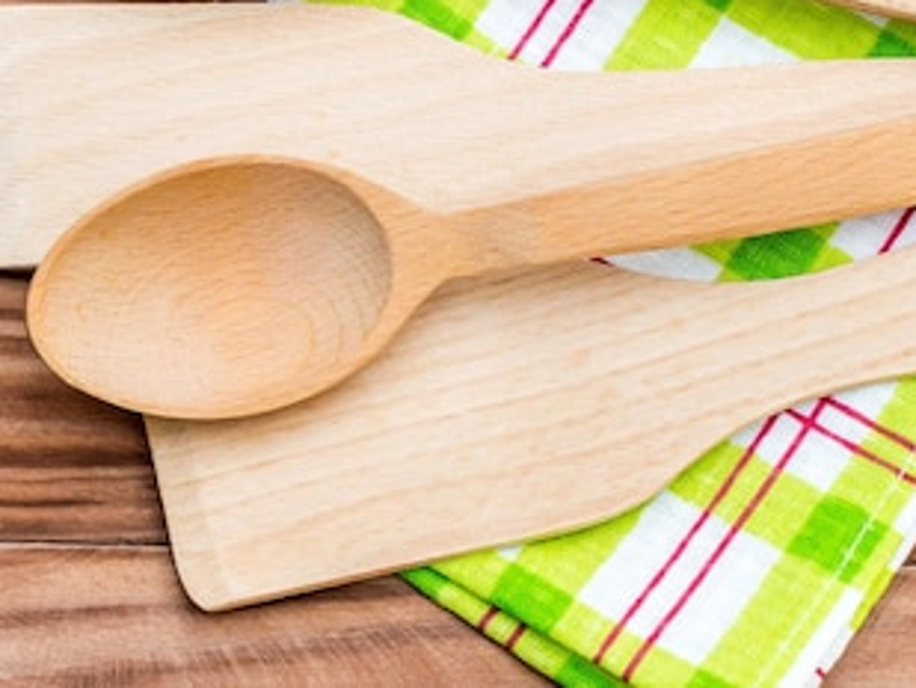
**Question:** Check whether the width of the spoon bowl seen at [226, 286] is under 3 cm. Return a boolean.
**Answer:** false

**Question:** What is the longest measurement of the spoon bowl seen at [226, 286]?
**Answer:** I make the spoon bowl seen at [226, 286] about 9.0 cm.

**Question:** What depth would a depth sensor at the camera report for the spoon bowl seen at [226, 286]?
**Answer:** 69.7 cm from the camera.

